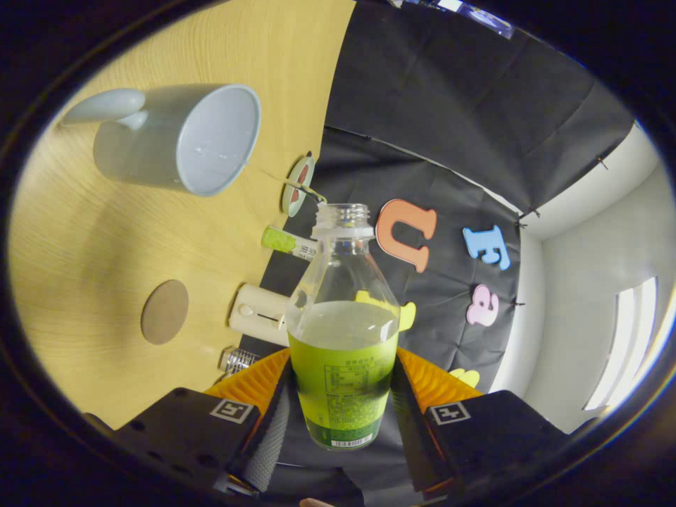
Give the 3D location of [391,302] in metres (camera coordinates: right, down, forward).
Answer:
(0.027, 0.029, 0.111)

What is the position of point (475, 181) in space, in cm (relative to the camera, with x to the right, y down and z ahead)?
(80.0, -49.3, 108.5)

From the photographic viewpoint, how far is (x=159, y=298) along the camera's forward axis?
24.0 centimetres

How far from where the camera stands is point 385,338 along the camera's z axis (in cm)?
10.0

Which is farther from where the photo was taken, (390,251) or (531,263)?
(531,263)

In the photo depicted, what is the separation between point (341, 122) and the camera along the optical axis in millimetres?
936

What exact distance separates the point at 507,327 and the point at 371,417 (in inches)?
52.38

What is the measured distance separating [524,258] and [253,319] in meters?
1.79

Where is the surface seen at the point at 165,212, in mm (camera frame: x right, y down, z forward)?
(-212, -59, 212)

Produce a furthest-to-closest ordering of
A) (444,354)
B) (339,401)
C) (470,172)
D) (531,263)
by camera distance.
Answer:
(531,263)
(470,172)
(444,354)
(339,401)

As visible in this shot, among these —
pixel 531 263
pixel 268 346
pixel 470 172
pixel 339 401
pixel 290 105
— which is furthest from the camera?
pixel 531 263

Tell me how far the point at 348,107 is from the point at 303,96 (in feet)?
1.79

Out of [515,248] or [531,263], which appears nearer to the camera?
[515,248]

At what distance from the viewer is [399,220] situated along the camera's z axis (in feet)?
3.12

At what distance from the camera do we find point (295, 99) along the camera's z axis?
0.41 m

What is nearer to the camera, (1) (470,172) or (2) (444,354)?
(2) (444,354)

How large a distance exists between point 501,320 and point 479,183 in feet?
3.01

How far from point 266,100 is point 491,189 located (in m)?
1.34

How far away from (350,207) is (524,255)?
1.83m

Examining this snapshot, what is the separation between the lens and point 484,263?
1.02 metres

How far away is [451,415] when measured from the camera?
54 mm

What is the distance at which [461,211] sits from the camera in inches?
42.02

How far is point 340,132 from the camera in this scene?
1004 mm
